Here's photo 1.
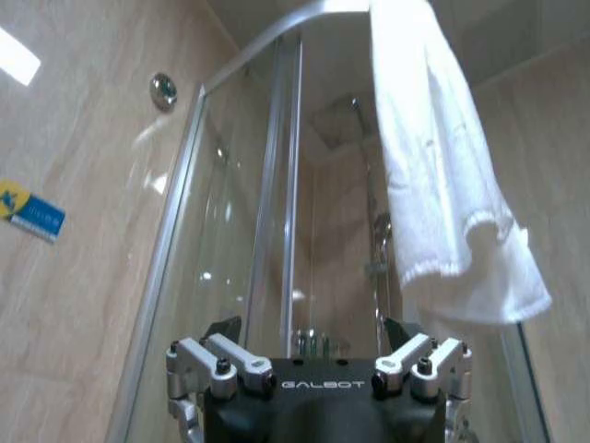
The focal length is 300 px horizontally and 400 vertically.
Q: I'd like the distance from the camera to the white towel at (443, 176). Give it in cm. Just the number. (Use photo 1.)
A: 57
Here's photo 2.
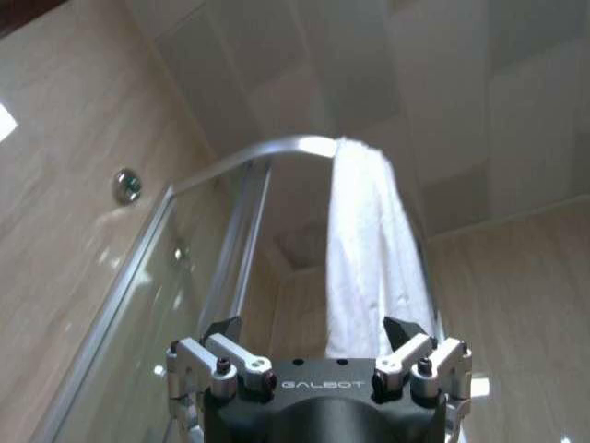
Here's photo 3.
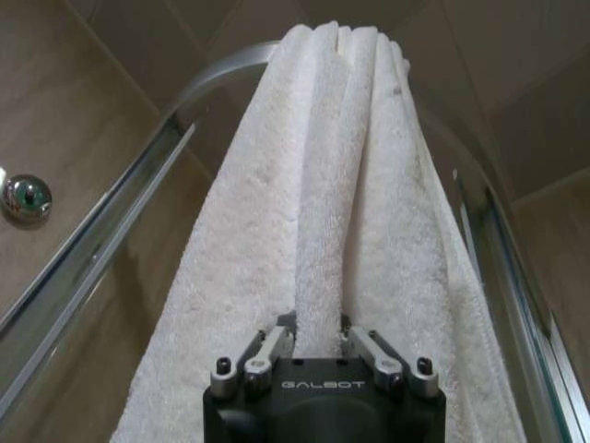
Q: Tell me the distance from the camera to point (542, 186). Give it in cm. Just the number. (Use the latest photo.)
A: 95
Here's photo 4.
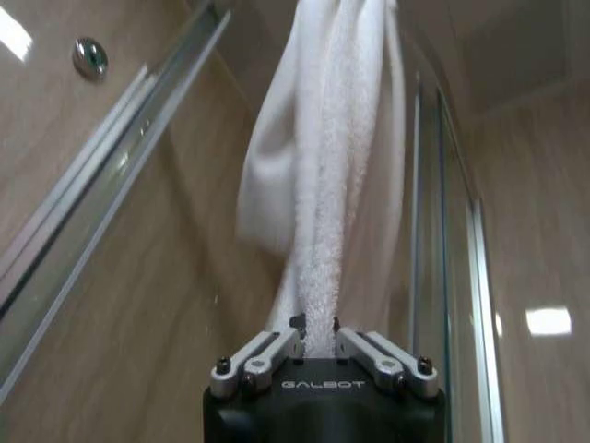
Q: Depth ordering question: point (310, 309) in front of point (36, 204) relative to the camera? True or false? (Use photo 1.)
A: false
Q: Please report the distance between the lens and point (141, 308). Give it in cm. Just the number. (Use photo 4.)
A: 91
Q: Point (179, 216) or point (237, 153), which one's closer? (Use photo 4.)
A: point (179, 216)
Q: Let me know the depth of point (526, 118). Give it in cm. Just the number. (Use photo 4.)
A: 106
